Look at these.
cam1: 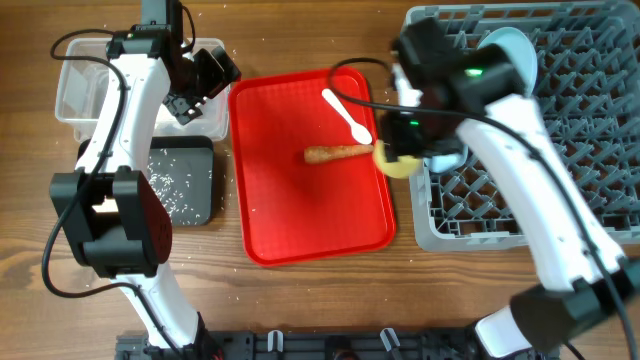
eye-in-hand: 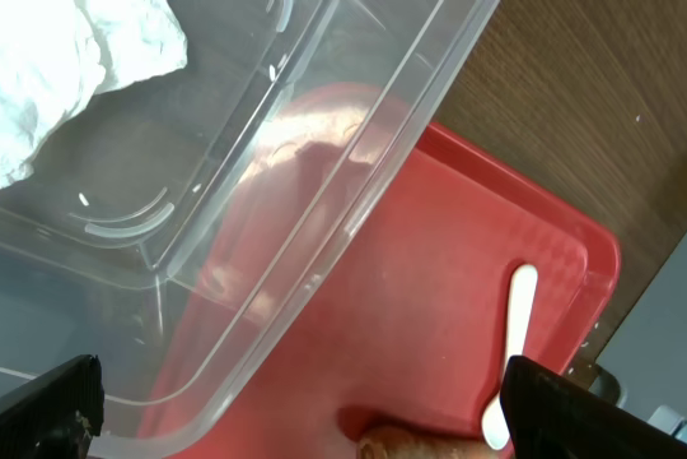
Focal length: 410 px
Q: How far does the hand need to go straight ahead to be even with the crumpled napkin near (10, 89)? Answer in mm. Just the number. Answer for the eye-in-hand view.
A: 67
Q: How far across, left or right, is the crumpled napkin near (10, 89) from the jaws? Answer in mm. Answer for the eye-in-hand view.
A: 94 left
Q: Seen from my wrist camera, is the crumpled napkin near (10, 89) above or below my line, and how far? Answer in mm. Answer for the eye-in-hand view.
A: 55 up
